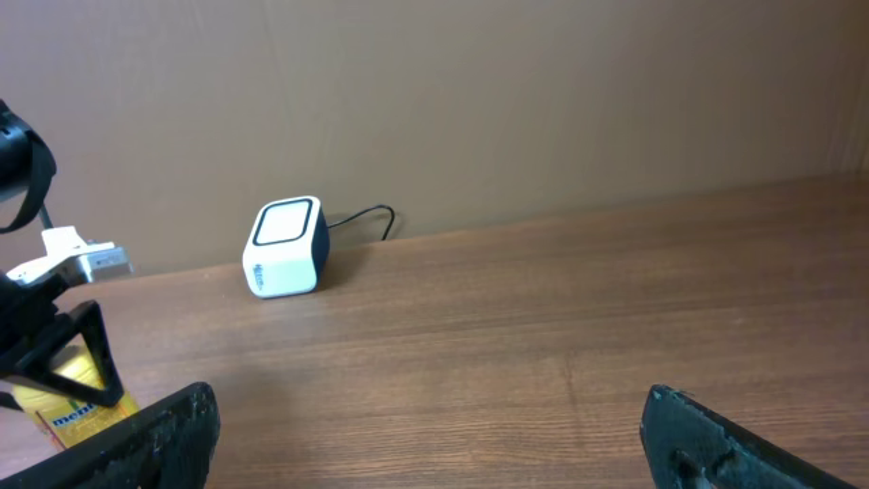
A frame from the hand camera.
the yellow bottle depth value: 31.7 centimeters
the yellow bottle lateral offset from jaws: Left: 26.2 centimeters
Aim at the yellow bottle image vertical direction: Down
